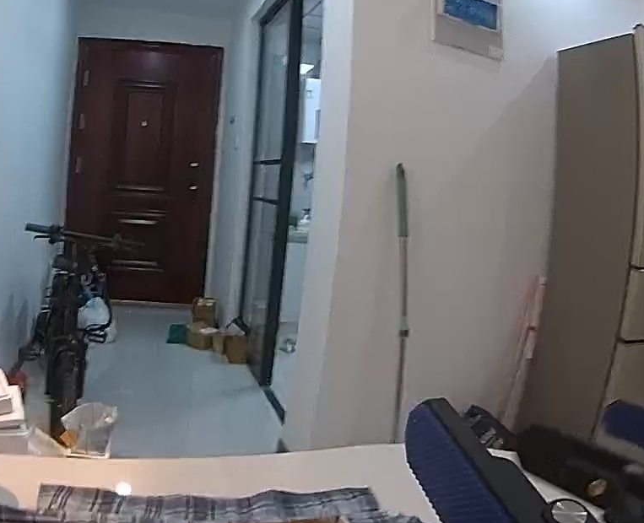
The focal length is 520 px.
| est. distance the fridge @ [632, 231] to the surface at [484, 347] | 0.73 meters |
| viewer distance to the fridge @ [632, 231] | 1.59 meters |
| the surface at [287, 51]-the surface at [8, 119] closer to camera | the surface at [8, 119] |
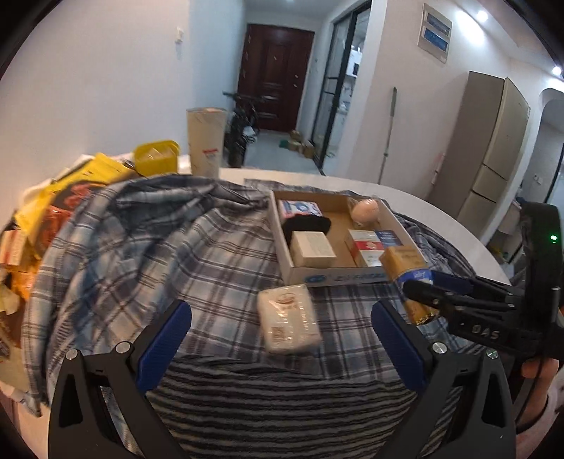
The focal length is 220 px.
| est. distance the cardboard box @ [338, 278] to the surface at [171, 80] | 1.32 meters |
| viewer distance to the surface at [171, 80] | 0.86 meters |
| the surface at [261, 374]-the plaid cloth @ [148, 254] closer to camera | the surface at [261, 374] |
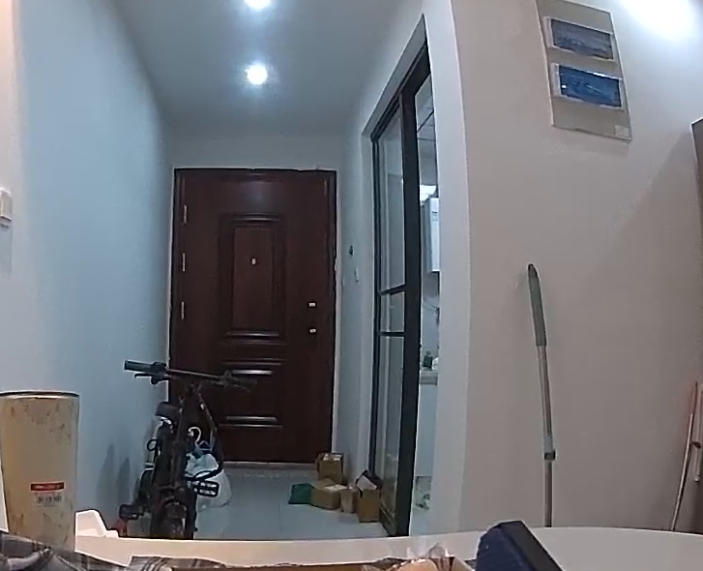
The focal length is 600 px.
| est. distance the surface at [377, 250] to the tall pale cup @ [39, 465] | 3.06 meters |
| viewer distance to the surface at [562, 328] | 1.75 meters |
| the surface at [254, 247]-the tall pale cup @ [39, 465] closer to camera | the tall pale cup @ [39, 465] |
